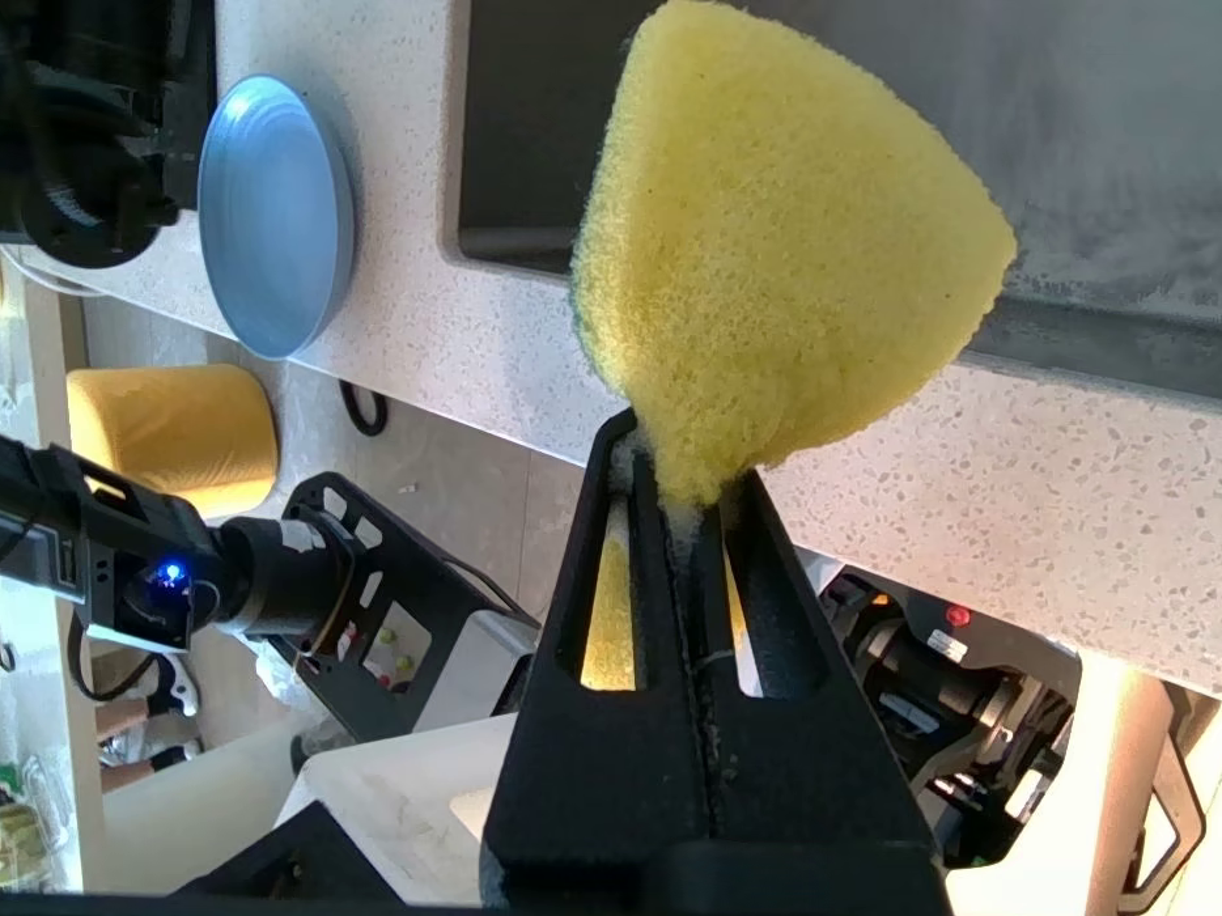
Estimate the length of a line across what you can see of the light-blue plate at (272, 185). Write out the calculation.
Actual size ≈ 19.4 cm
Endpoints: (262, 74), (289, 354)
Apparent size = √((289 - 262)² + (354 - 74)²) = 281 px
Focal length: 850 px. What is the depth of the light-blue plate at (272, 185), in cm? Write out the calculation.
Distance = focal length × actual size / apparent size = 850 × 19.4 / 281 = 58.7 cm
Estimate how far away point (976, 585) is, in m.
0.344
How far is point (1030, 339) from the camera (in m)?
0.372
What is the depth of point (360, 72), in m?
0.553
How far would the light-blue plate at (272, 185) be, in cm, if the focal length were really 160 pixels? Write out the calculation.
Distance = focal length × actual size / apparent size = 160 × 19.4 / 281 = 11.0 cm
